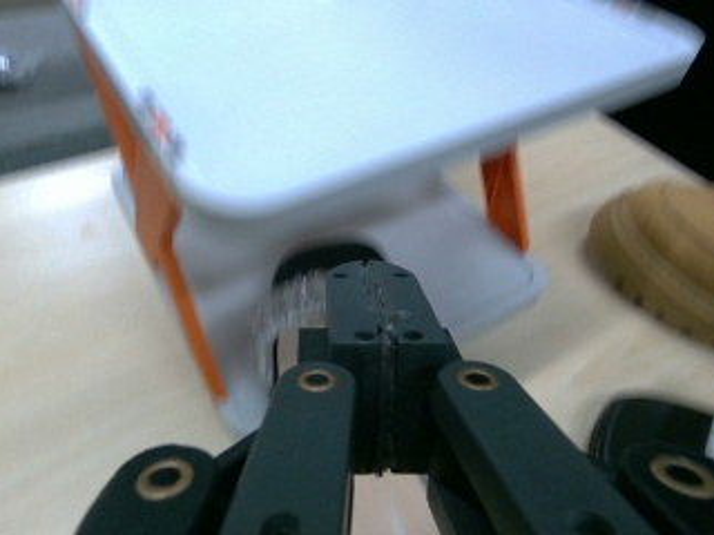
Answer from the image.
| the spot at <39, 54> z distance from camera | 1723 millimeters. |
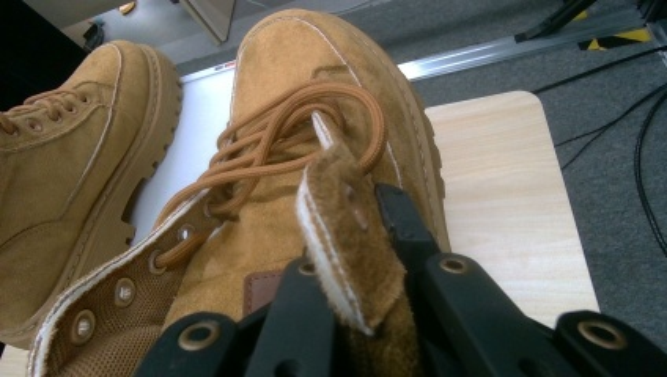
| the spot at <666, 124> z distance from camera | 900 millimeters. |
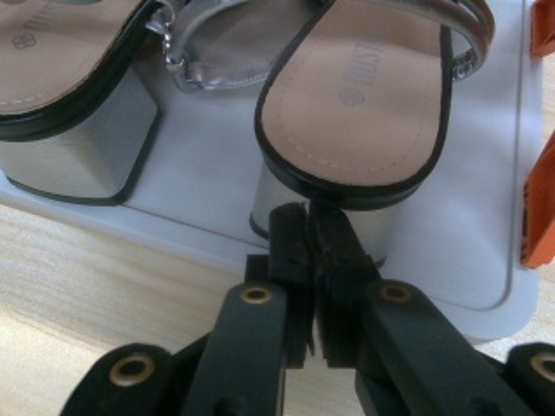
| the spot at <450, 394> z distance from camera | 48 millimeters. |
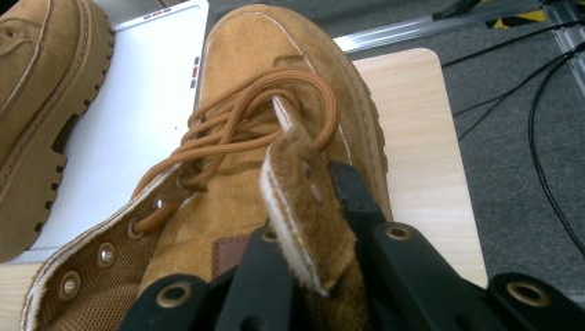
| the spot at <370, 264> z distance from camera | 73 millimeters. |
